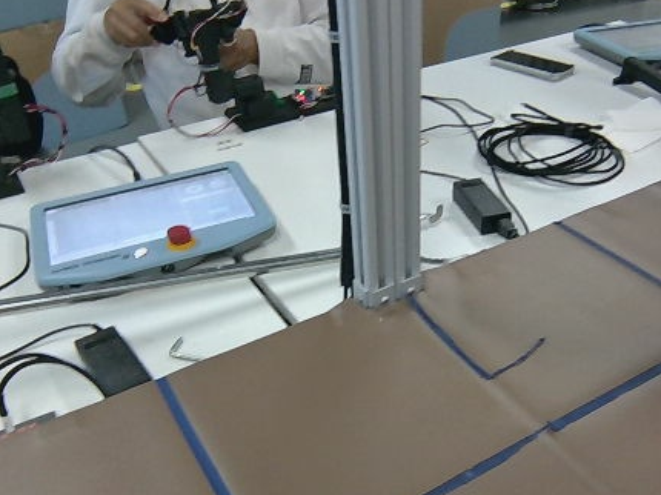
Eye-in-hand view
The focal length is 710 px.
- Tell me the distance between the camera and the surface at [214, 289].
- 31.6 inches.
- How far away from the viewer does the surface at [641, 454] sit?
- 20.0 inches.
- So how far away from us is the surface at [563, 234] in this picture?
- 28.7 inches.
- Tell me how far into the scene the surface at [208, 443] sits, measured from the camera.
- 21.6 inches.
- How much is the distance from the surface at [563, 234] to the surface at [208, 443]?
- 16.4 inches.
